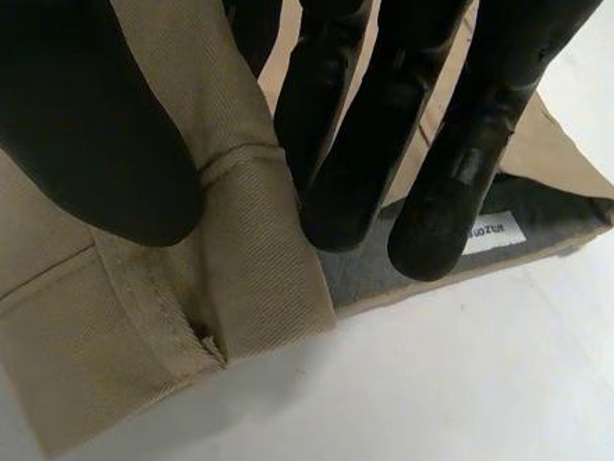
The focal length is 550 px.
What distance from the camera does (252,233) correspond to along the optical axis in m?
0.113

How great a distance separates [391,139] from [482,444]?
13.1 centimetres

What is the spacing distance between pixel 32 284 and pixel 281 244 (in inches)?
2.40

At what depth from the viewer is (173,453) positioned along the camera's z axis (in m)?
0.143

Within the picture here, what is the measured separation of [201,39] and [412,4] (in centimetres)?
4.8

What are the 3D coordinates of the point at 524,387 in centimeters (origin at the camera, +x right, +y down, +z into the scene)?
(8.8, 6.5, 22.9)

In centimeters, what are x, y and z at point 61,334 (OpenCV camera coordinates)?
(-5.7, 2.4, 12.3)

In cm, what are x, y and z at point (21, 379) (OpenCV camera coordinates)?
(-7.1, 3.7, 12.8)

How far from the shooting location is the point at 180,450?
14.5 centimetres

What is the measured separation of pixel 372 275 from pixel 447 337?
41mm

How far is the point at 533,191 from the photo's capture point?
296 mm

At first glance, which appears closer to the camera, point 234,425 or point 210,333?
point 210,333

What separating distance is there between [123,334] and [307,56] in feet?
0.274

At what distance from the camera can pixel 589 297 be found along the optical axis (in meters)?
0.286

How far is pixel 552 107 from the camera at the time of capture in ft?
1.210

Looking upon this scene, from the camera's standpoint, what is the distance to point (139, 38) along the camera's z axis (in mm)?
115

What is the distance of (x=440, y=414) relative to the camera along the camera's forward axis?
19.9cm

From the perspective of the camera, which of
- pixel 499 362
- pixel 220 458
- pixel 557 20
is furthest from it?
pixel 499 362

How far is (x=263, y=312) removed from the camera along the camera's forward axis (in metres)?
0.113

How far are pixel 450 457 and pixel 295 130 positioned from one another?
12.7 cm

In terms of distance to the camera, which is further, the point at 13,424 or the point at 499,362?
the point at 499,362

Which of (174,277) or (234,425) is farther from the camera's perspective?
(234,425)

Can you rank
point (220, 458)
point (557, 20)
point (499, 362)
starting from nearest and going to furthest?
point (557, 20)
point (220, 458)
point (499, 362)
